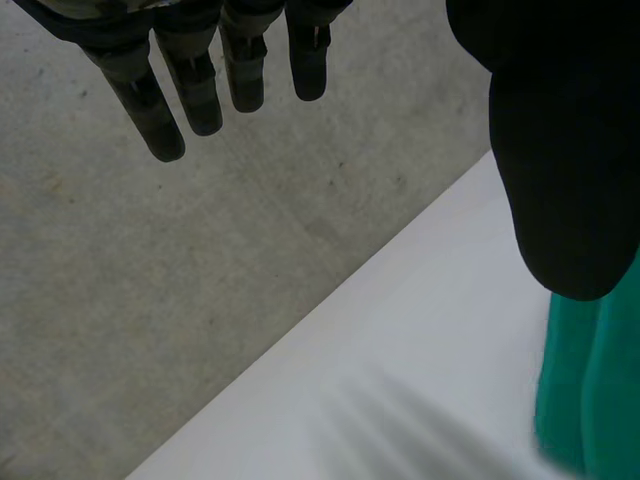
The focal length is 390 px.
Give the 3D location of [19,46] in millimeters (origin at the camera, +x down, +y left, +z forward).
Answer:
(-281, 430, 556)

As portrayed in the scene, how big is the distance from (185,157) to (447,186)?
1.612 ft

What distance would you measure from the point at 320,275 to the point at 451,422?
0.432m

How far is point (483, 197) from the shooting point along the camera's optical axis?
0.600 meters

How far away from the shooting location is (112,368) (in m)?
0.596

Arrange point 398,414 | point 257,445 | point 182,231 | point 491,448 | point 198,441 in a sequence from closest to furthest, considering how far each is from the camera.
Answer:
point 491,448 → point 398,414 → point 257,445 → point 198,441 → point 182,231

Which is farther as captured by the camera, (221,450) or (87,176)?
(87,176)

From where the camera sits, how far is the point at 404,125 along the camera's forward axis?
29.41 inches

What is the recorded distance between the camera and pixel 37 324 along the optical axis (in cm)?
56.5

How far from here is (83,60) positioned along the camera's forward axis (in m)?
0.580

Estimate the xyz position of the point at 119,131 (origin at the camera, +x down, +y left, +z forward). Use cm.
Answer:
(-17.1, 30.8, 59.6)

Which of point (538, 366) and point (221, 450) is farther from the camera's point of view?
point (221, 450)

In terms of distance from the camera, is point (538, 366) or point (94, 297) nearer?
point (538, 366)

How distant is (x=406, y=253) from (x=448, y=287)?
7.21 inches

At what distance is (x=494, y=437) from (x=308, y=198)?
1.647 ft

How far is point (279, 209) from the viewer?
2.213 feet

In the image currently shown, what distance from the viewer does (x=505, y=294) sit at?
0.364 m

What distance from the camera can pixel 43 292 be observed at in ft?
1.860

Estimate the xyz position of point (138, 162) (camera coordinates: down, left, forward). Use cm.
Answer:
(-12.5, 28.2, 60.5)

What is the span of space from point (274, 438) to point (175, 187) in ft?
1.328

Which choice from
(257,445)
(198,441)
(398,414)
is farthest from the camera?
(198,441)

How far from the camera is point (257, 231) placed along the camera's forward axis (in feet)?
2.176

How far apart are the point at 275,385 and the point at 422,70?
0.631 m
